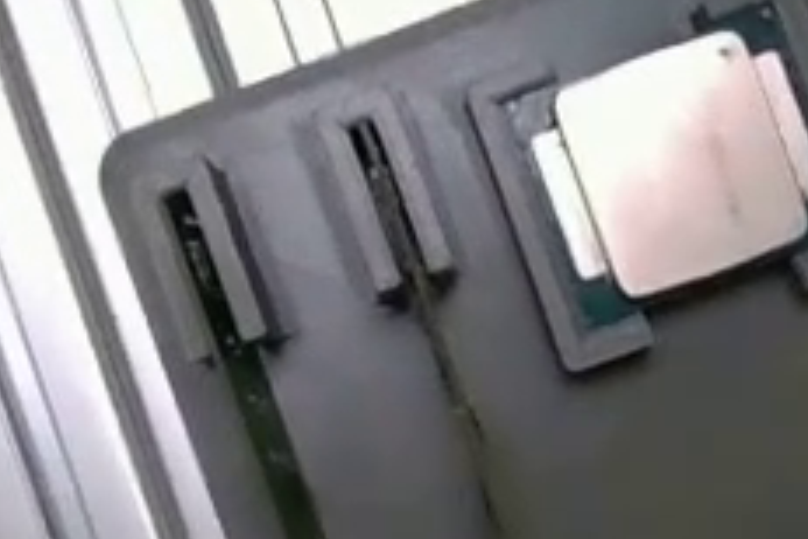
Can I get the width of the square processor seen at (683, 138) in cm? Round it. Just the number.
4
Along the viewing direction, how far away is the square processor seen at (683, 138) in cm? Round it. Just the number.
25
